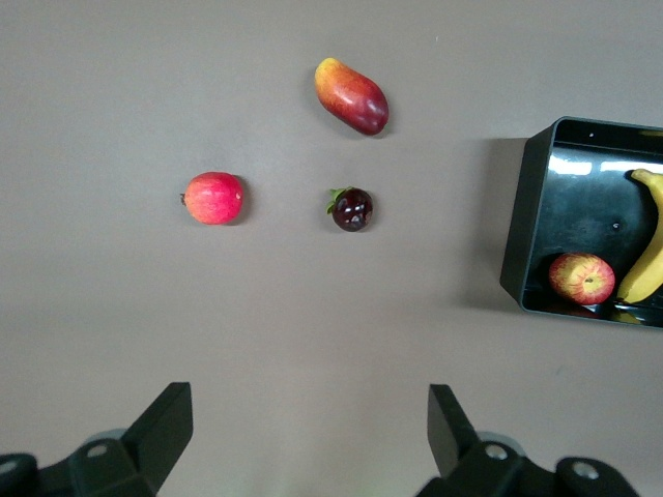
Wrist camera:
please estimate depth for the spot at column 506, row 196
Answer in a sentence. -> The distance from the camera to the spot at column 506, row 196 comes out to 58.9cm.
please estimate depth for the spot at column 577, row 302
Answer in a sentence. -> The distance from the camera to the spot at column 577, row 302 comes out to 54.2cm.
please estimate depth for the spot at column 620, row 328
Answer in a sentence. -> The distance from the camera to the spot at column 620, row 328 comes out to 60.6cm.
